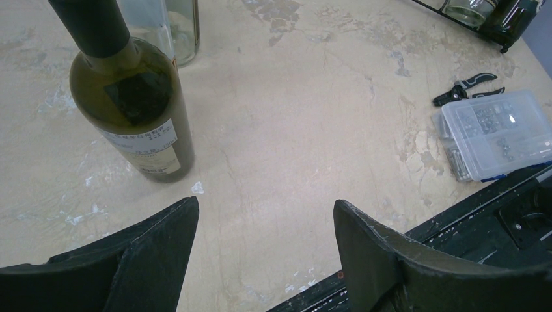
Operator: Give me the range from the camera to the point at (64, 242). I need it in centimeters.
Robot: approx. 32.6 cm
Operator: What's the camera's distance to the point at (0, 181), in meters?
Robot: approx. 0.330 m
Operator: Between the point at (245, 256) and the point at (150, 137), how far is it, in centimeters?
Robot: approx. 21.3 cm
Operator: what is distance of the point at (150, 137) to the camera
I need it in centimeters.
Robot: approx. 22.1 cm
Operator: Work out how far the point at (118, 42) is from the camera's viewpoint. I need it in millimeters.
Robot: approx. 154 mm
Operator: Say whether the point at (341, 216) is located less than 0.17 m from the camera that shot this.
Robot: yes
